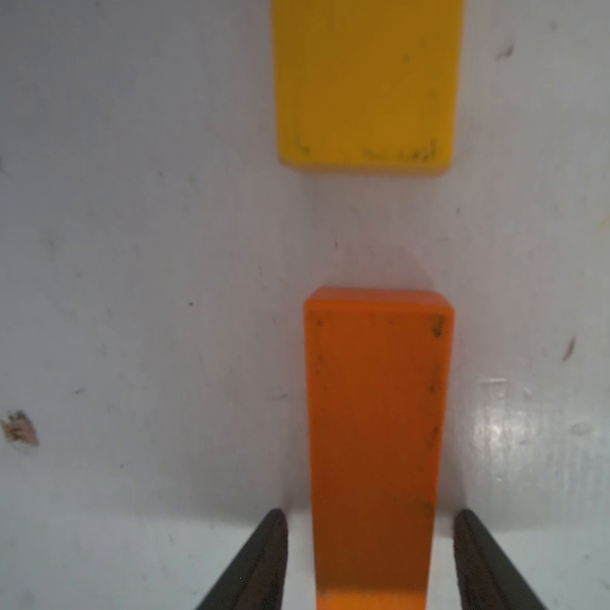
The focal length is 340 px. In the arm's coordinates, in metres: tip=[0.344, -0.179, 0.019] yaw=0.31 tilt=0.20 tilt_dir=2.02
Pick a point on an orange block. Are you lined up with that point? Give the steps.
Orange block: pixel (385, 446)
Going straight down, the gripper lands at: (353, 517)
Gap right in the image ~ 0.007 m
Gap up in the image ~ 0.032 m
Image right, in the arm's axes = (cos(yaw), sin(yaw)) = (cos(0.31), sin(0.31)) = (0.952, 0.305)
Image up, in the arm's axes = (-sin(yaw), cos(yaw)) = (-0.305, 0.952)
Move = gap right * image right + gap up * image up = 0.007 * (0.952, 0.305) + 0.032 * (-0.305, 0.952) = (-0.003, 0.033) m
Goal = tip + move = (0.344, -0.179) + (-0.003, 0.033) = (0.341, -0.146) m
Length of the move = sqrt((-0.003)**2 + 0.033**2) = 0.033 m
Lined up (within 0.02 m)? 0.033 >= 0.02, so no
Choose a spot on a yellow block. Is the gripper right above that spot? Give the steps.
Yellow block: pixel (365, 56)
Going straight down, the gripper lands at: (353, 517)
Gap right in the image ~ 0.004 m
Gap up in the image ~ 0.097 m
Image right, in the arm's axes = (cos(yaw), sin(yaw)) = (cos(0.31), sin(0.31)) = (0.952, 0.305)
Image up, in the arm's axes = (-sin(yaw), cos(yaw)) = (-0.305, 0.952)
Move = gap right * image right + gap up * image up = 0.004 * (0.952, 0.305) + 0.097 * (-0.305, 0.952) = (-0.026, 0.094) m
Goal = tip + move = (0.344, -0.179) + (-0.026, 0.094) = (0.318, -0.085) m
Length of the move = sqrt((-0.026)**2 + 0.094**2) = 0.098 m
Lined up (within 0.02 m)? 0.098 >= 0.02, so no
